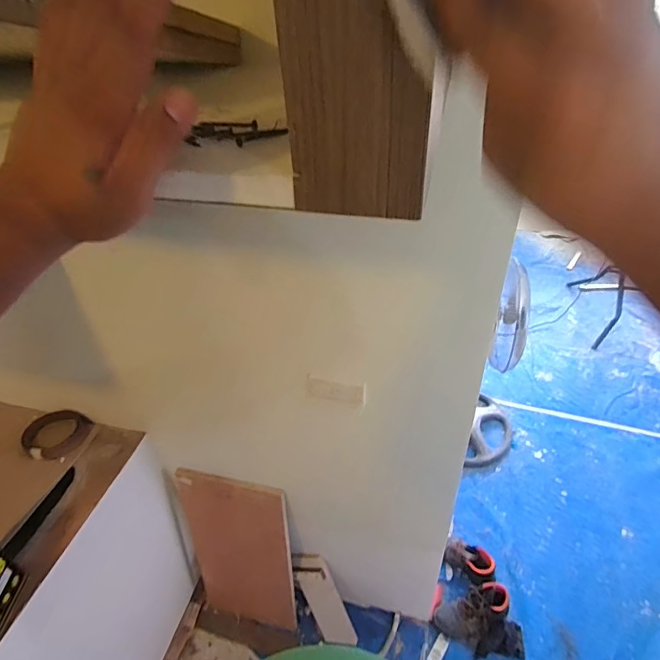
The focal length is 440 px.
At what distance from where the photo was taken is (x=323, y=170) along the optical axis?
9.22 inches

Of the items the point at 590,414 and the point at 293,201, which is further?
the point at 590,414

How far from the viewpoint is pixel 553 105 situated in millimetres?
144

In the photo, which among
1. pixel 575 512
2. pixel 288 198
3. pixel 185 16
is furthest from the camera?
pixel 575 512

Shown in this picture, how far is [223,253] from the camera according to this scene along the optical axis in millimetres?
1100

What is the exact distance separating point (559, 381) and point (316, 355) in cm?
171.7

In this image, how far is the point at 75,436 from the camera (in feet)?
4.123

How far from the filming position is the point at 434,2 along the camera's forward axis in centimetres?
16.1

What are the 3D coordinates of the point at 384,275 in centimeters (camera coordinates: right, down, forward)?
(14.1, -14.1, 111.0)

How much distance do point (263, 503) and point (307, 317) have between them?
0.580 meters

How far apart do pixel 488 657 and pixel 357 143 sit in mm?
1810

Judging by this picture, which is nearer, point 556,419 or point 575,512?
point 575,512

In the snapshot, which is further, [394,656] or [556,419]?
[556,419]

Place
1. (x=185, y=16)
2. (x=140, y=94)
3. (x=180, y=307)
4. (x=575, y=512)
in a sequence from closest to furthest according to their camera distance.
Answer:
(x=140, y=94), (x=185, y=16), (x=180, y=307), (x=575, y=512)

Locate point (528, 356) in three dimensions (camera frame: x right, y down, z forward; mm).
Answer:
(1166, 154, 2531)

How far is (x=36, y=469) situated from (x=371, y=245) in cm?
103.8

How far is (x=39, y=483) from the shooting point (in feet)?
3.760

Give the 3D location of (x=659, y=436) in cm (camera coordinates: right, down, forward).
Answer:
(153.7, 49.5, 200.3)

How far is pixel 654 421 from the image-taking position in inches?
81.35

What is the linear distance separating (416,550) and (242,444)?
605 millimetres

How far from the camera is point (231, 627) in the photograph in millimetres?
1664

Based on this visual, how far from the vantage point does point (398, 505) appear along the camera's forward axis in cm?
130.1

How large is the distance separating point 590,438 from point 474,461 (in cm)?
59.5
